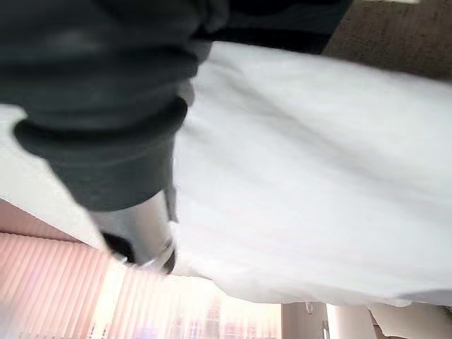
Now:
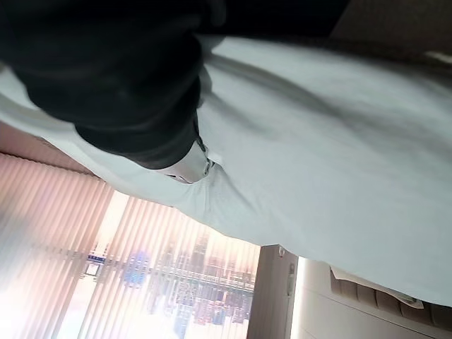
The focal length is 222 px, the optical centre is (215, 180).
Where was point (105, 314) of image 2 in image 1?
out of view
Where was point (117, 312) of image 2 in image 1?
out of view
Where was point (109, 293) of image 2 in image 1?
out of view
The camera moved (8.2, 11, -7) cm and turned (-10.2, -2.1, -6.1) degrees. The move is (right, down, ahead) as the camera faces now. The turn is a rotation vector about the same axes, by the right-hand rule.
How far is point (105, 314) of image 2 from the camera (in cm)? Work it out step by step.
In image 1: out of view, so can't triangulate
Estimated depth ≈ 161.0 cm
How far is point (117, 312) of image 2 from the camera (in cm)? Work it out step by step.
In image 1: out of view, so can't triangulate
Estimated depth ≈ 162.3 cm
